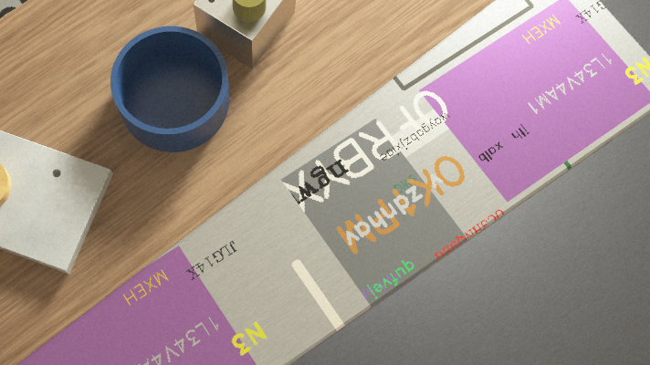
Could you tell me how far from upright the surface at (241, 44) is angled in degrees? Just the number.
0

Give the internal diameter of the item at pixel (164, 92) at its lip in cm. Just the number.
8.0

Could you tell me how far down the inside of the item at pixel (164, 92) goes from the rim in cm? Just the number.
4.0

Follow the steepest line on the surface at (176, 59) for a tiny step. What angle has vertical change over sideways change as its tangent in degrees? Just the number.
0

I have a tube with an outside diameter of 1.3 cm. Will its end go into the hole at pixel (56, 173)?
No.

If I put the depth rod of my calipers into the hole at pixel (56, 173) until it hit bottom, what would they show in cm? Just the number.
0.7

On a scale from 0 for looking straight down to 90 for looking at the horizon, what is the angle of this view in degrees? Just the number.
17

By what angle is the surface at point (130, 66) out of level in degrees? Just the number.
89

